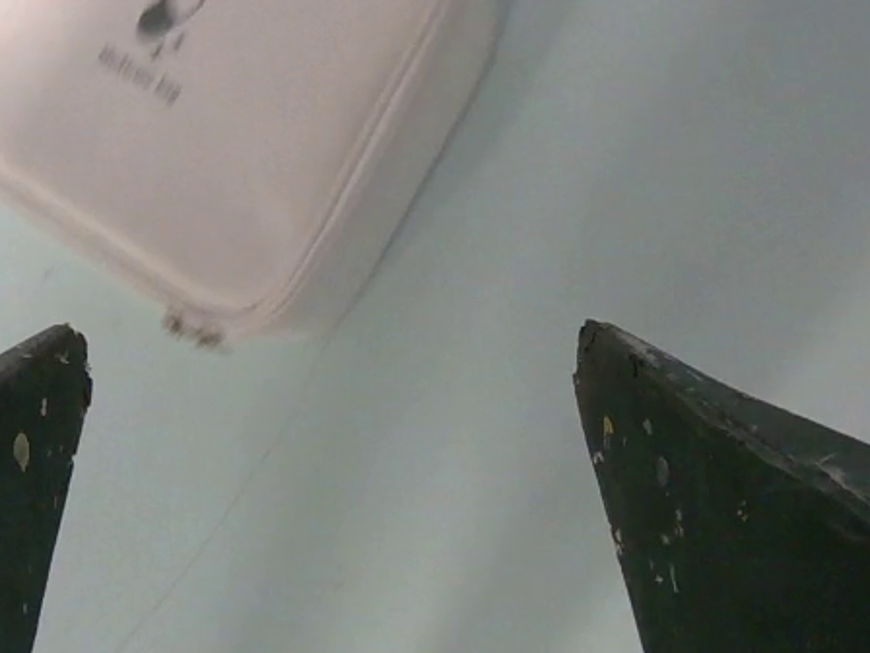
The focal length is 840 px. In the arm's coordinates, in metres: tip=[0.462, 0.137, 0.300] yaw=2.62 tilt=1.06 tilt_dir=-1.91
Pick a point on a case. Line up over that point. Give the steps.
Case: at (208, 45)
Going straight down, the gripper lands at: (513, 353)
Offset right in the image ≈ -0.124 m
Offset up in the image ≈ 0.142 m
Image right, in the arm's axes = (cos(yaw), sin(yaw)) = (cos(2.62), sin(2.62)) = (-0.867, 0.498)
Image up, in the arm's axes = (-sin(yaw), cos(yaw)) = (-0.498, -0.867)
Move = offset right × image right + offset up × image up = -0.124 × (-0.867, 0.498) + 0.142 × (-0.498, -0.867) = (0.037, -0.185) m
New position = tip + move = (0.462, 0.137) + (0.037, -0.185) = (0.499, -0.048) m
Length of the move = √(0.037² + (-0.185)²) = 0.189 m
Lined up before moving (within 0.02 m)? 0.189 ≥ 0.02, so no
